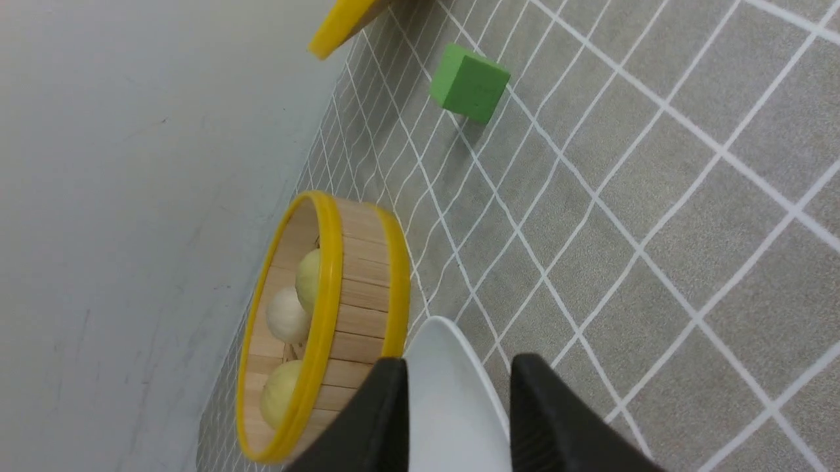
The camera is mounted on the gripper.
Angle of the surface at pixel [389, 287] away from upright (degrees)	3
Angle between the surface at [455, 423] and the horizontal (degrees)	2
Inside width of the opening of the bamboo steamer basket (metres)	0.21
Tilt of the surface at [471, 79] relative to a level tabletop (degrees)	90
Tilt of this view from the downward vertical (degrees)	65
